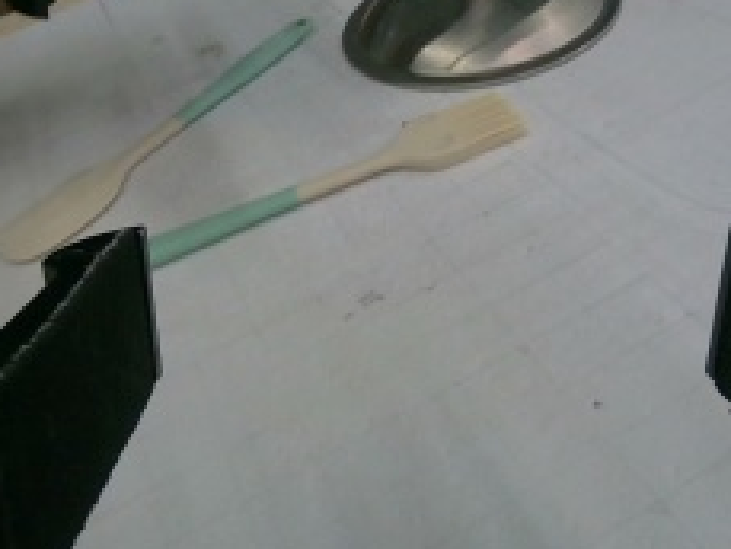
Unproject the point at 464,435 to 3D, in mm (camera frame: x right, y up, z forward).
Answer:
(28, -46, 201)

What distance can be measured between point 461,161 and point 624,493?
0.15 metres

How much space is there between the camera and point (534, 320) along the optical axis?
22.2 cm

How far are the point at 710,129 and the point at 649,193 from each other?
43mm

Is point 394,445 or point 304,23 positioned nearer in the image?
point 394,445

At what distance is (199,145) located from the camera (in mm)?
339

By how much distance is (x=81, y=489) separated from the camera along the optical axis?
0.251ft

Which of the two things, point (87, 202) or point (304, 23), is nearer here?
point (87, 202)

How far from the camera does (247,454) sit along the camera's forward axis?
0.697 ft

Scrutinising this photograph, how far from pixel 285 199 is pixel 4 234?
0.14 m

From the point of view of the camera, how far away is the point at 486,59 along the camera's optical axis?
328 millimetres

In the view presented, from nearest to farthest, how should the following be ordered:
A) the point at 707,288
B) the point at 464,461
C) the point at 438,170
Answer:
1. the point at 464,461
2. the point at 707,288
3. the point at 438,170

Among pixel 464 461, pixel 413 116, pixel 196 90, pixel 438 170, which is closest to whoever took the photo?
pixel 464 461

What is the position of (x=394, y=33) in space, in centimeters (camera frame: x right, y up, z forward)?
(1.5, 12.9, 36.3)

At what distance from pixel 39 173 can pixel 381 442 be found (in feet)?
0.82

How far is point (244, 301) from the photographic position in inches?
10.14

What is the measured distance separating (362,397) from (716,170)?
15.2 cm

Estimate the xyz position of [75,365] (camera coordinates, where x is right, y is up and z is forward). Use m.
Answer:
(-0.032, -0.010, 0.076)

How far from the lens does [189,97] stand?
37.5 cm

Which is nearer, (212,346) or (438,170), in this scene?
(212,346)

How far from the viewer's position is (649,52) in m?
0.31

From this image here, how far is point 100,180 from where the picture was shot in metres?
0.33

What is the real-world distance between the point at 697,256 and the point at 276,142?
0.19 meters
